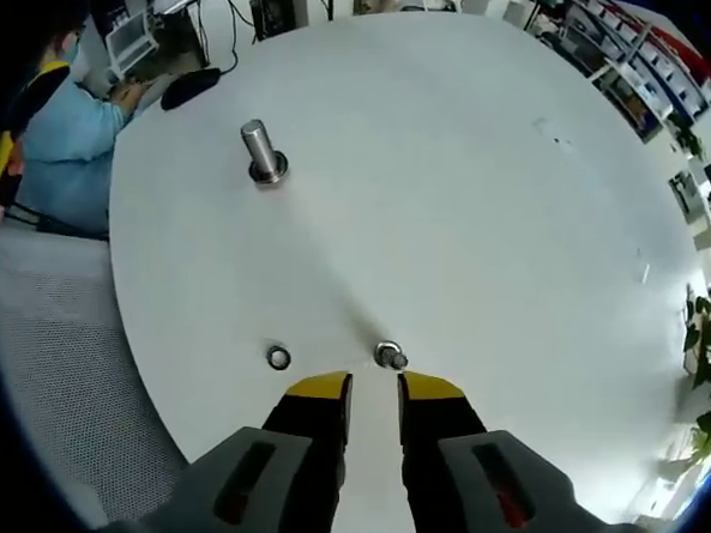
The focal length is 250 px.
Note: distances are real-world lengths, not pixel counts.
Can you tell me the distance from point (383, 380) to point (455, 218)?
0.152 metres

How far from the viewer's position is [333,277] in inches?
7.87

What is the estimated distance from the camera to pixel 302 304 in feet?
0.637

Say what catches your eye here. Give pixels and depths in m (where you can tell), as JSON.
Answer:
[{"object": "white table", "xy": [481, 192], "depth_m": 0.222}, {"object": "tall metal stud", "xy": [263, 153], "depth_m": 0.180}, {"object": "small steel washer", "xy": [278, 357], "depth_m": 0.183}, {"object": "black mouse", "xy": [191, 86], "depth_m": 0.258}, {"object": "grey mesh chair", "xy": [49, 371]}]

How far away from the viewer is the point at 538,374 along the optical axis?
17.4 centimetres

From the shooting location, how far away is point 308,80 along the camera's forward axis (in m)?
0.269

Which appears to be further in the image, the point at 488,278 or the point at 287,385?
the point at 488,278

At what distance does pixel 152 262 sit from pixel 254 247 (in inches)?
5.00

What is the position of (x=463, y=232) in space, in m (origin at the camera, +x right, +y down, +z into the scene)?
(0.096, -0.030, 0.210)

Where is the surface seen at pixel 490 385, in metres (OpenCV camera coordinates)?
(0.113, 0.101, 0.174)

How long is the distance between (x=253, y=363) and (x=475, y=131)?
0.335 metres

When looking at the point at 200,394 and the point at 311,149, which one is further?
the point at 311,149

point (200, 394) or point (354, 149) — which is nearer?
point (200, 394)

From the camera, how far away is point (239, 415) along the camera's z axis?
0.169 metres

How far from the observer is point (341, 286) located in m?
0.198

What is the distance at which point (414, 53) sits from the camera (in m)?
0.300

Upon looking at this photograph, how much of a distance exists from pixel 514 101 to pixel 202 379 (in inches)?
20.98

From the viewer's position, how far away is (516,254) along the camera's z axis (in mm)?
204
